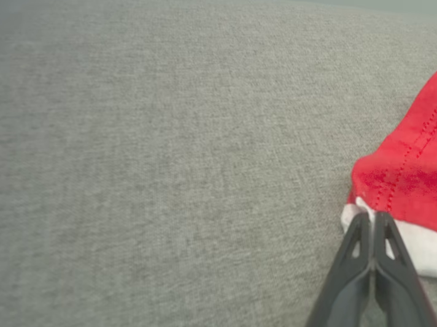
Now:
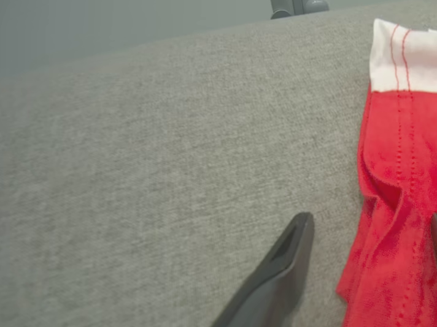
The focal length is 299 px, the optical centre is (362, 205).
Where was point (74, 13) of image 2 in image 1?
out of view
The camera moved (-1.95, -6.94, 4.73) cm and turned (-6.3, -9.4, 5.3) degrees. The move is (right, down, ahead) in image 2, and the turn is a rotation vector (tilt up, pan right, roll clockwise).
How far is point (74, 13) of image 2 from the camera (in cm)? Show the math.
Same point in image 1: out of view, so can't triangulate
Estimated depth ≈ 36.0 cm
